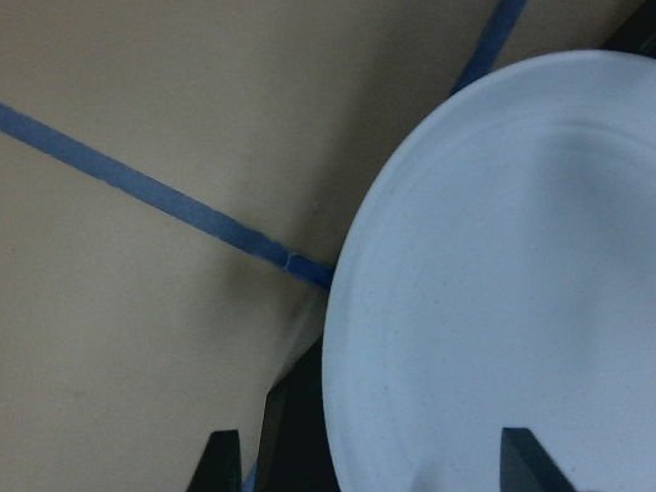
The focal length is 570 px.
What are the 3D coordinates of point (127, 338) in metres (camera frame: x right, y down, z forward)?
(-0.080, 0.037, 0.229)

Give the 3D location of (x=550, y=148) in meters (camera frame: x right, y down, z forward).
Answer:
(0.079, -0.035, 0.205)

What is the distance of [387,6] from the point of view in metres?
0.214

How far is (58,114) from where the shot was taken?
0.701 ft

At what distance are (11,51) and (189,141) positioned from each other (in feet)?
0.233

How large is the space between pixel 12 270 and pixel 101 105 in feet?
0.241

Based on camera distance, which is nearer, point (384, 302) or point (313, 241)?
point (384, 302)

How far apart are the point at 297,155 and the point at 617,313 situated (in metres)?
0.136

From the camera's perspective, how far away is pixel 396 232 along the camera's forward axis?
19.5cm

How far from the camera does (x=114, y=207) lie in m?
0.221

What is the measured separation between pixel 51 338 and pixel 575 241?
207 mm

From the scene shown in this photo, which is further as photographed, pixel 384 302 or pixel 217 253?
pixel 217 253

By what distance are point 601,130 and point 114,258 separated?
0.187 metres

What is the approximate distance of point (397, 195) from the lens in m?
0.189

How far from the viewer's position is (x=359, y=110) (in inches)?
8.64

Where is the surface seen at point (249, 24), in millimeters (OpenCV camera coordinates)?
(-29, -82, 212)

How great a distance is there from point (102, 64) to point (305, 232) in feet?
0.321

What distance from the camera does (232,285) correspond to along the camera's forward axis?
0.748 feet

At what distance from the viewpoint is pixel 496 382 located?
0.697 ft

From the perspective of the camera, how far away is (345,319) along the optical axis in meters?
0.186

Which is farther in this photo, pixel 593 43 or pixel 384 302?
pixel 593 43
